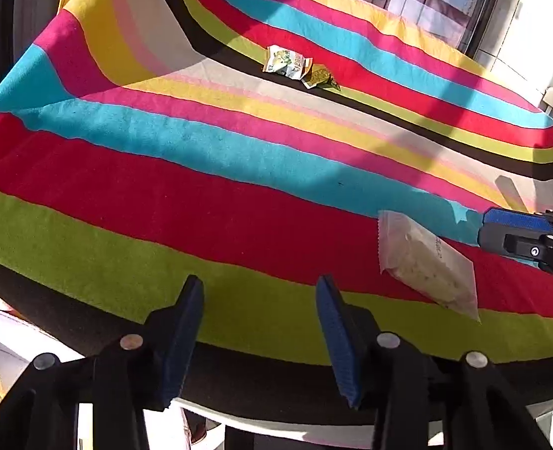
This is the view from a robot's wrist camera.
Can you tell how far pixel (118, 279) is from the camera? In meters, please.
0.123
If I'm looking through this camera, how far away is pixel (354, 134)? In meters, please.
0.319
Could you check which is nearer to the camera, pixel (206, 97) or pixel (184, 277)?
pixel (184, 277)
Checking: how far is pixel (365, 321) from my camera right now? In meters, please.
0.093
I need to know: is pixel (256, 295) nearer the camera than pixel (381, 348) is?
nope
